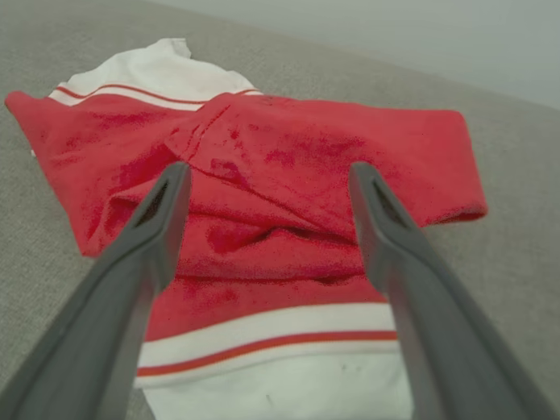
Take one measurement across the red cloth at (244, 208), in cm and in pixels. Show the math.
Real span ≈ 10.7 cm
Endpoints: (244, 314), (246, 95)
Span in the image = √((246 − 244)² + (314 − 95)²) = 219 px
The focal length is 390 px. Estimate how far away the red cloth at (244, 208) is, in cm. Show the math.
Depth = focal length × real span ÷ span in the image = 390 × 10.7 ÷ 219 = 19.1 cm
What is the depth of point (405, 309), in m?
0.072
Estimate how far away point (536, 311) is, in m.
0.209
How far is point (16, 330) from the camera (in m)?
0.183
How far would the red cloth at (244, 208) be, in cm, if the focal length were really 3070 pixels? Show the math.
Depth = focal length × real span ÷ span in the image = 3070 × 10.7 ÷ 219 = 150.0 cm
